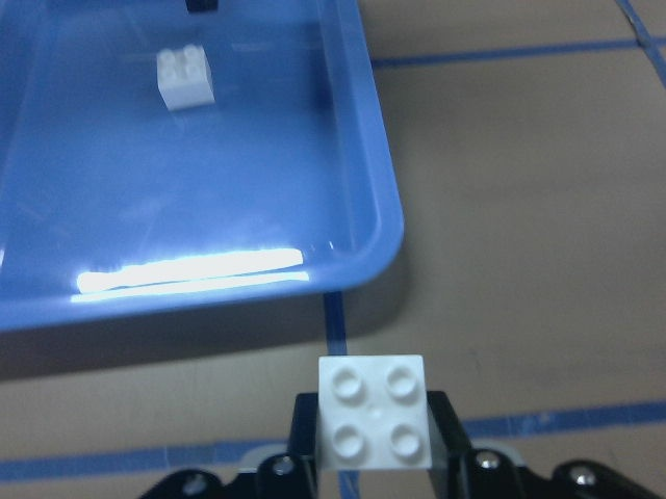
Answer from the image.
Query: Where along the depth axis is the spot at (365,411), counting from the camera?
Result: That's 143 millimetres.
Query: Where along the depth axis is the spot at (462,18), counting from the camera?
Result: That's 369 millimetres.
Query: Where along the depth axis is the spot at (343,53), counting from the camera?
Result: That's 313 millimetres.
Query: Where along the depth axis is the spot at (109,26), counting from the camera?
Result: That's 377 millimetres.
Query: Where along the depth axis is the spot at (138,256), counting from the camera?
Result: That's 274 millimetres.
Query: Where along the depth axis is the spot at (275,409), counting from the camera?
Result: That's 231 millimetres.
